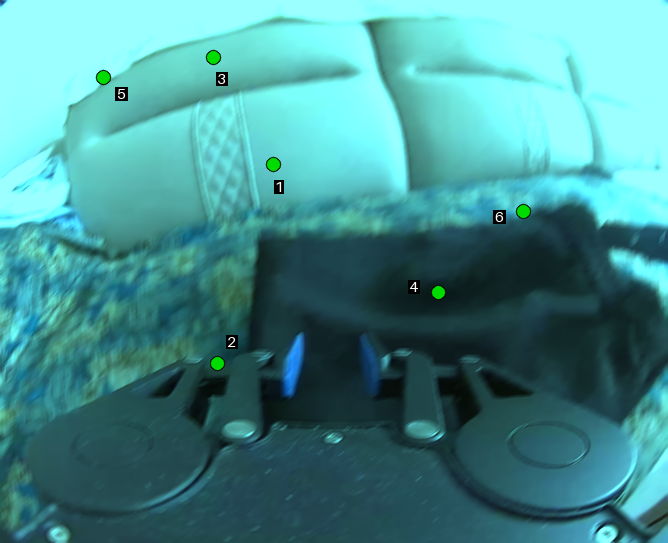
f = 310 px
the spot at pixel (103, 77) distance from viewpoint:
42 cm
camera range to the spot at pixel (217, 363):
20 cm
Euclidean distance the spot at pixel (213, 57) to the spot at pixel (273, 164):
26 cm
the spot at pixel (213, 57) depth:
47 cm
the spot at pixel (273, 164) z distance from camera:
50 cm
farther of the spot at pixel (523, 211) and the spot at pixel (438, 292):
the spot at pixel (523, 211)
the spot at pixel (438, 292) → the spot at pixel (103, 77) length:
71 cm
